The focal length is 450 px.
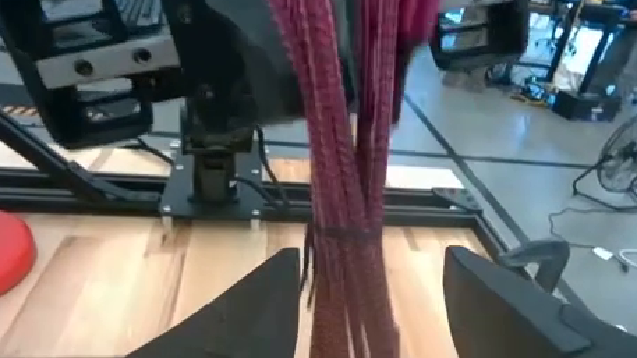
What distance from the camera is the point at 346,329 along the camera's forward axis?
101 millimetres

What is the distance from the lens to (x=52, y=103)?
0.159 meters

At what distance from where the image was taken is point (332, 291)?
0.324 ft

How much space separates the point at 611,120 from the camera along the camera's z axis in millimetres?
4296

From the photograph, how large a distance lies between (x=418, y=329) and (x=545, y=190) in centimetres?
269.9

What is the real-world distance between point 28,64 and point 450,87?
4.794 metres

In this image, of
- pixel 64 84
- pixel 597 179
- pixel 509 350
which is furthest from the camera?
pixel 597 179

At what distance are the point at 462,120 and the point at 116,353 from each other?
370.9 centimetres

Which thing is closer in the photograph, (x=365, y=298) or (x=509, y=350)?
(x=509, y=350)

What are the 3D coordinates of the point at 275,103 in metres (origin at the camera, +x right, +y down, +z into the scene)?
(-0.011, -0.019, 0.114)

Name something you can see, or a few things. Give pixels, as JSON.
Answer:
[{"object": "cable", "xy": [338, 144]}]

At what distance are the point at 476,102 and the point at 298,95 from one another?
178.65 inches

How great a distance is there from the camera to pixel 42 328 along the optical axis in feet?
1.334

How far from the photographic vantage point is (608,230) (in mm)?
2448

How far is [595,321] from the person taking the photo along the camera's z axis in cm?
6.8

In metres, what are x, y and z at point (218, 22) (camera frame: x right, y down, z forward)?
(-0.031, -0.049, 0.143)

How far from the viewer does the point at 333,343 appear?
0.102 meters

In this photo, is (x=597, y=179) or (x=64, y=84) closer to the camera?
(x=64, y=84)
